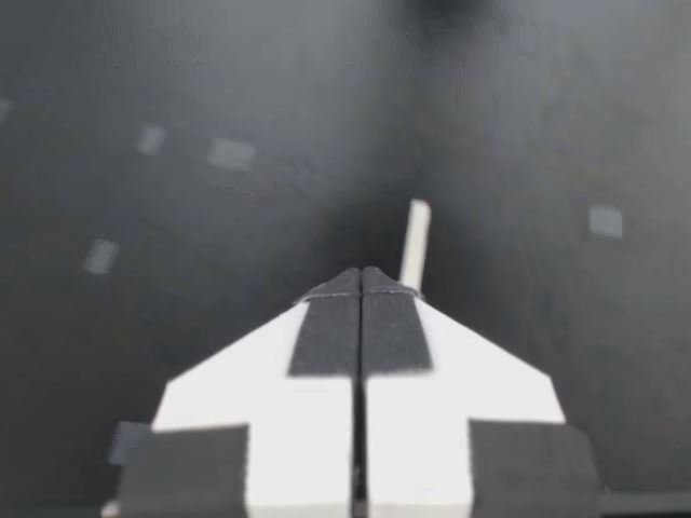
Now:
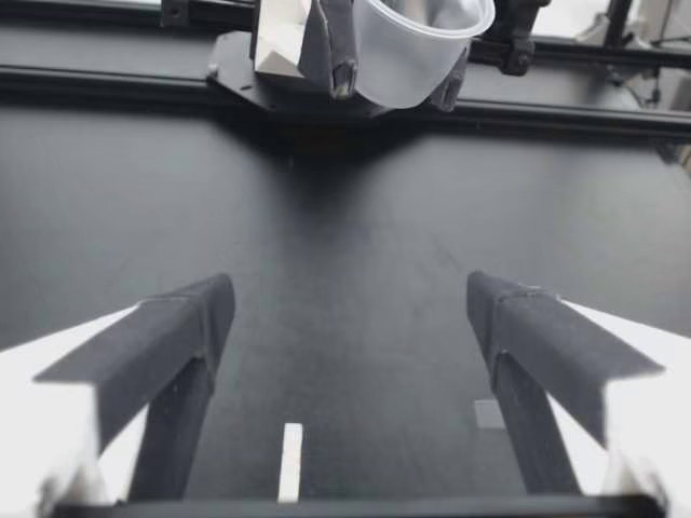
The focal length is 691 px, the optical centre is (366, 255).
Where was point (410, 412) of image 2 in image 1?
[528, 208]
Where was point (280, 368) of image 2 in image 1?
[410, 149]
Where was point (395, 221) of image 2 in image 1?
[534, 15]
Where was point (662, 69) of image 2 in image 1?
out of view
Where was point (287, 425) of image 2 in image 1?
[412, 200]
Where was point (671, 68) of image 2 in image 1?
out of view
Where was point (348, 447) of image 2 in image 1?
[468, 230]
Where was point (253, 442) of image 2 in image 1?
[383, 214]
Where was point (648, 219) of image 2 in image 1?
out of view
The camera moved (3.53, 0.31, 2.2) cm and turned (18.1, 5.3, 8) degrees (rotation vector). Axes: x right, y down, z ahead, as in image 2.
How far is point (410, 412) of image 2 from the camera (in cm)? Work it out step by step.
Match in image 1: (528, 208)
Lens distortion: small
Without the rotation = (528, 208) rotated by (-18.1, -5.3, -8) degrees = (472, 410)
Shift in x = 472 - 410 = 62 px
Pixels from centre = 472 - 366 = 106 px
Depth = (focal length * move right - pixels from centre * move ahead) / shift = (691 * 3.53 - 106 * 2.2) / 62 = (2439.23 - 233.2) / 62 = 2206.03 / 62 = 35.6 cm
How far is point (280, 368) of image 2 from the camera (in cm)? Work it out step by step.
Match in image 1: (410, 149)
Lens distortion: small
Without the rotation = (410, 149) rotated by (-18.1, -5.3, -8) degrees = (346, 368)
Shift in x = 346 - 280 = 66 px
Pixels from centre = 346 - 366 = -20 px
Depth = (focal length * move right - pixels from centre * move ahead) / shift = (691 * 3.53 - (-20) * 2.2) / 66 = (2439.23 - (-44)) / 66 = 2483.23 / 66 = 37.6 cm
